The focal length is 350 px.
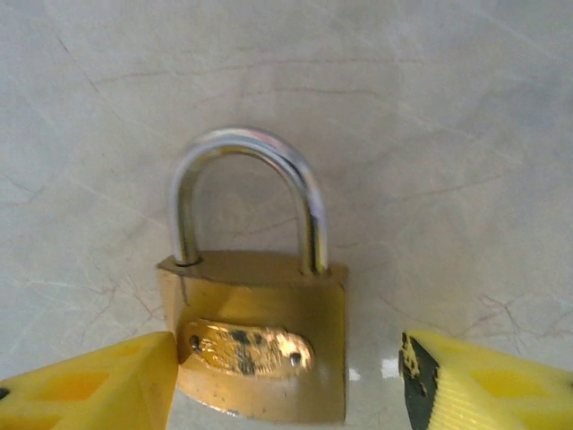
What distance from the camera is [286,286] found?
0.077 metres

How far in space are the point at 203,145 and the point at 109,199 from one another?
0.101 ft

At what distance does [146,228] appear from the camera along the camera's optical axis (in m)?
0.094

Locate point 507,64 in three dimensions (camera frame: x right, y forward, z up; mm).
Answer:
(46, 72, 31)

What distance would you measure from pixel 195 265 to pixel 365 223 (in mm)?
44

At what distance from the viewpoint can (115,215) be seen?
0.094 metres

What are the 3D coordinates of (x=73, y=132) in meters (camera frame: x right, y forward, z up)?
(-0.053, 0.088, 0.021)

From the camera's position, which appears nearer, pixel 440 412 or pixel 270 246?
pixel 440 412

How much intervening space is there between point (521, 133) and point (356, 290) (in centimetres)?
5.2

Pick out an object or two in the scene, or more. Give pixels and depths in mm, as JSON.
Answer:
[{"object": "brass padlock", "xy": [260, 349], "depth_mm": 80}, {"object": "steel shackle", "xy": [246, 193], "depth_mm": 87}]

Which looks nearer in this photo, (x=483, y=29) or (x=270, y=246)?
(x=483, y=29)

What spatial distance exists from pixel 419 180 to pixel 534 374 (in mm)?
44

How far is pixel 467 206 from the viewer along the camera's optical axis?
8.2 cm

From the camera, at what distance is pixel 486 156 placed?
0.255ft

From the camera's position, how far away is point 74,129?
0.289 feet

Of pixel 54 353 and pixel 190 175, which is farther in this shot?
pixel 54 353

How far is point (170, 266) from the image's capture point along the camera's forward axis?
0.298ft

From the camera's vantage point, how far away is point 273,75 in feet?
0.257
